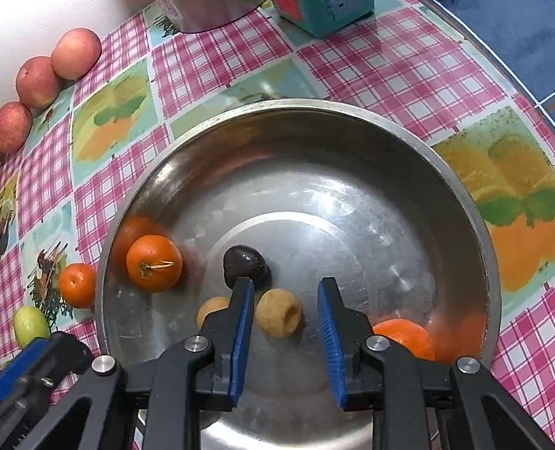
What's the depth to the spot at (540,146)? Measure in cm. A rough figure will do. In this image, the depth of the spot at (540,146) is roughly 15 cm.
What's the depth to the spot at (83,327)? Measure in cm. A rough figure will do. In this image, the depth of the spot at (83,327) is roughly 21 cm.
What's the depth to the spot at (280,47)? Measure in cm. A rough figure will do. In this image, the depth of the spot at (280,47) is roughly 22 cm.
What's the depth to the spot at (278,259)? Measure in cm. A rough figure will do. In this image, the depth of the spot at (278,259) is roughly 18 cm.
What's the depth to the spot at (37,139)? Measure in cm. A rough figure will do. In this image, the depth of the spot at (37,139) is roughly 31 cm.
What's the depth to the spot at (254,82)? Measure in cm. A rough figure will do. In this image, the depth of the spot at (254,82) is roughly 22 cm.
